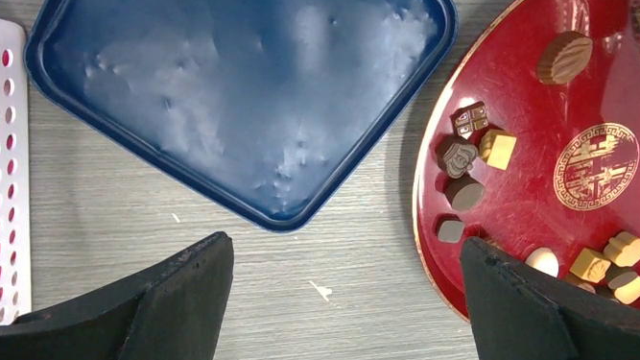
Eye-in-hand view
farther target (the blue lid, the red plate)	the red plate
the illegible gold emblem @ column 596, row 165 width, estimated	7.1 cm
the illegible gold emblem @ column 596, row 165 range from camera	31.4 cm
